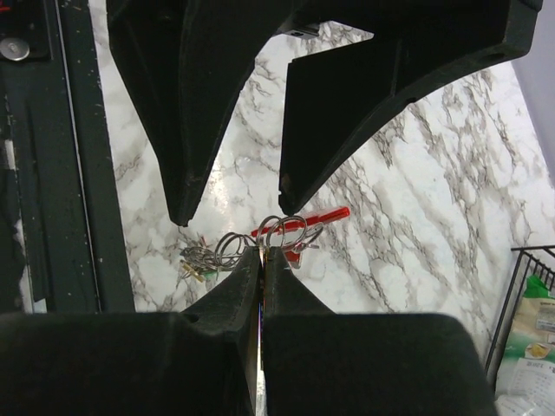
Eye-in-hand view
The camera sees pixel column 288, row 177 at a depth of 176 mm.
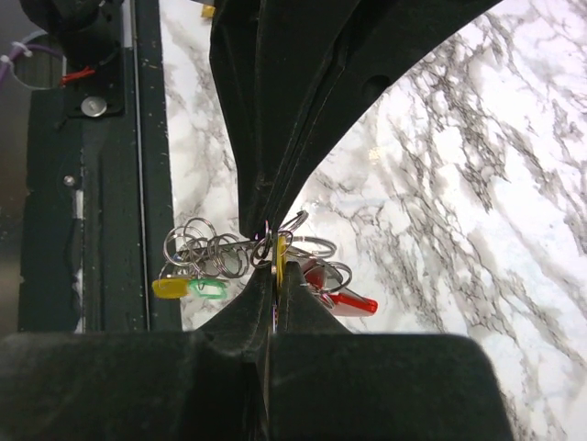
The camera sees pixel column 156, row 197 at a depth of 421 mm.
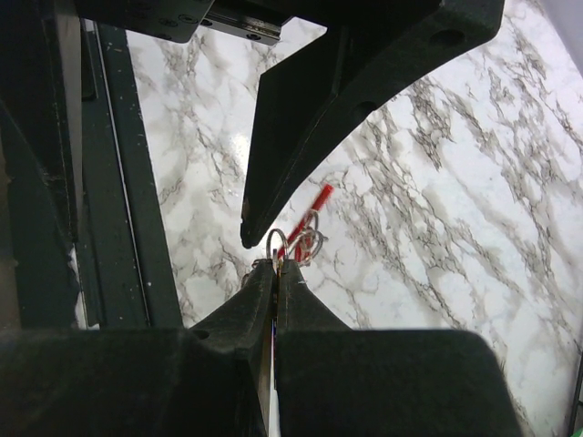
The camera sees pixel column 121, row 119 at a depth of 461 mm.
